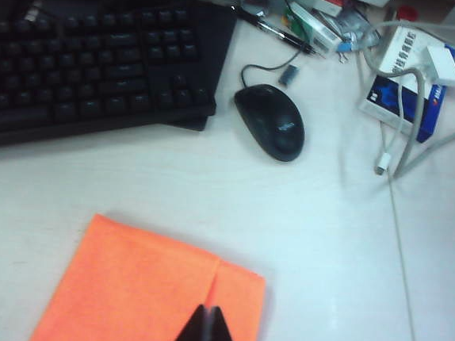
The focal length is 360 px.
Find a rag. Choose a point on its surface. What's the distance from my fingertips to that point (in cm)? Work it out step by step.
Where the fingertips would meet: pixel (208, 311), depth: about 9.5 cm
Rag: pixel (143, 293), depth: about 31.6 cm
Ahead = object depth - fingertip depth = 31.6 - 9.5 = 22.1 cm
Right of the fingertips: about -7.9 cm
Down from the fingertips: about 7.3 cm
Distance = sqrt(ahead^2 + right^2 + down^2) = sqrt(22.1^2 + (-7.9)^2 + 7.3^2) = 24.6 cm
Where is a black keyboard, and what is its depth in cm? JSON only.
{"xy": [87, 55], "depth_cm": 38.4}
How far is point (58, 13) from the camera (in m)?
0.46
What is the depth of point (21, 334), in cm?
30.0
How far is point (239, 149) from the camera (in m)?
0.42
